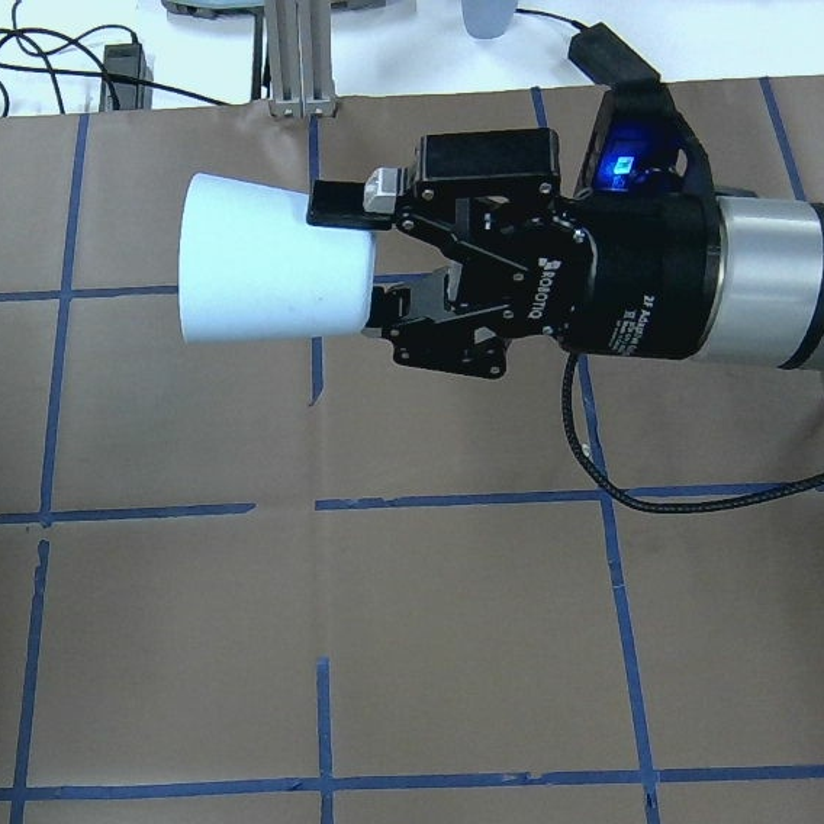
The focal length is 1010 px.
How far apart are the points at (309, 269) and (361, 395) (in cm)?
47.8
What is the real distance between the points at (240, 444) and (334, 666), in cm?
22.2
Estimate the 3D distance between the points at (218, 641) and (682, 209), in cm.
51.4
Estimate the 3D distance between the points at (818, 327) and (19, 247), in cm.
79.8
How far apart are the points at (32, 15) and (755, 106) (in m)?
0.86
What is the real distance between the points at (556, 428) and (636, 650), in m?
0.21
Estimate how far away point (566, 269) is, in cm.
45.5
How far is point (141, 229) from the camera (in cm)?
102.2
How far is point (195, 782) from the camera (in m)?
0.79
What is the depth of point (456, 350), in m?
0.52
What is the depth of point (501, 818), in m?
0.77
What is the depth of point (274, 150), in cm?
104.8
